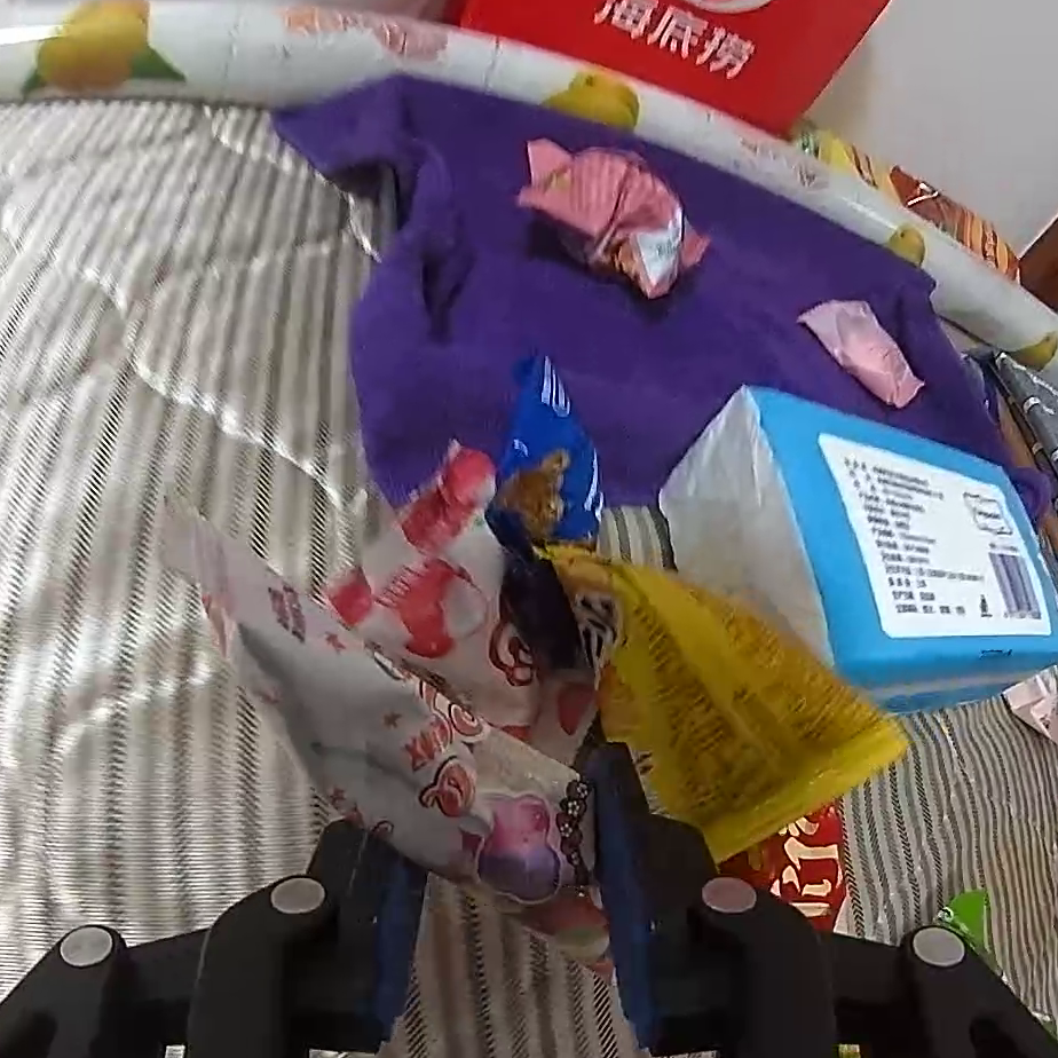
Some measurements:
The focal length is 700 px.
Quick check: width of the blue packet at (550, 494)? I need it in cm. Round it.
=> 2 centimetres
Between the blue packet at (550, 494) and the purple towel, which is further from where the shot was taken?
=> the purple towel
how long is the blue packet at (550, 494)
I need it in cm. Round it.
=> 4 centimetres
